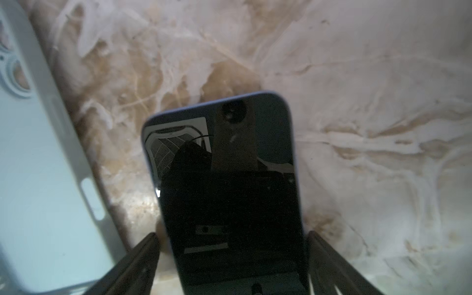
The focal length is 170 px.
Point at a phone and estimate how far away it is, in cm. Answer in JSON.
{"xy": [254, 261], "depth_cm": 8.8}
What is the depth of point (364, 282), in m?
0.061
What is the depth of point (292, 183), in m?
0.082
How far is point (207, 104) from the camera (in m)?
0.077
